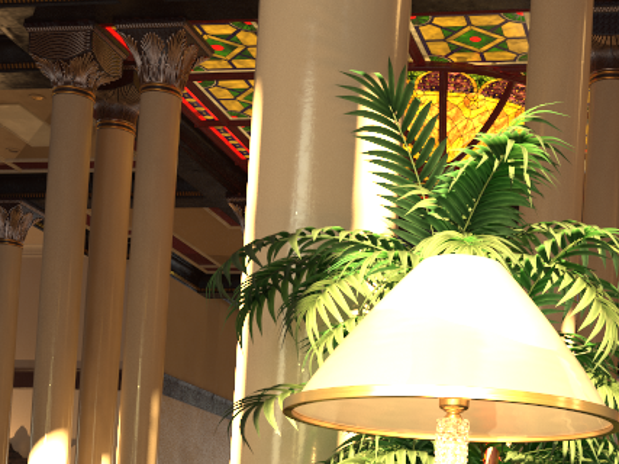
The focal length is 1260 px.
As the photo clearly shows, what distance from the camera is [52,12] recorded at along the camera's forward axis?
1194cm

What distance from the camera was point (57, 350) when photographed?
11.5 metres

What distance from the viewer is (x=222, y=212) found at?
18.5 m

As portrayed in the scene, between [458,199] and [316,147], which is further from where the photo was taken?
[316,147]

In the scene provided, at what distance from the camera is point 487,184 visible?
234 cm

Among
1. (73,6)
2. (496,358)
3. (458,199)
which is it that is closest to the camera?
(496,358)

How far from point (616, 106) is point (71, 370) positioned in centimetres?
518

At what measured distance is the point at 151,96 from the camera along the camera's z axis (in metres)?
11.8

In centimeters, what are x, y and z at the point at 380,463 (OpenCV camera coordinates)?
(11, 37, 206)

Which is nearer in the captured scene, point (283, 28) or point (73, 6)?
point (283, 28)

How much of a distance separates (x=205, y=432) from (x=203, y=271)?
109 inches

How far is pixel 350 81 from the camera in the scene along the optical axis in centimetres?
297

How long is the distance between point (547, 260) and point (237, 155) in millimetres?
13837

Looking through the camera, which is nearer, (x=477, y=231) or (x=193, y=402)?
(x=477, y=231)

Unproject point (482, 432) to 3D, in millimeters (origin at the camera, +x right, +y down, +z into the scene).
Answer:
(237, 271, 1735)

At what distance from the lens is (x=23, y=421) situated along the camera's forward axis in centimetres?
2082

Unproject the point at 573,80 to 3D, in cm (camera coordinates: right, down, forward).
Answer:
(142, -81, 715)

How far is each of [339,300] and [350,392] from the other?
86 cm

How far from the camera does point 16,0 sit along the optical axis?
11.9 meters

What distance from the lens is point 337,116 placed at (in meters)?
2.94

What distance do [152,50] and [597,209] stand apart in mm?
4158

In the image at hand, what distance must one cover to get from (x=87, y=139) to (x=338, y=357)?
10819 mm

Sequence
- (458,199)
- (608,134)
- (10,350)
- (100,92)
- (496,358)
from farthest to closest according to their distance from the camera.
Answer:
(10,350) > (100,92) > (608,134) > (458,199) > (496,358)
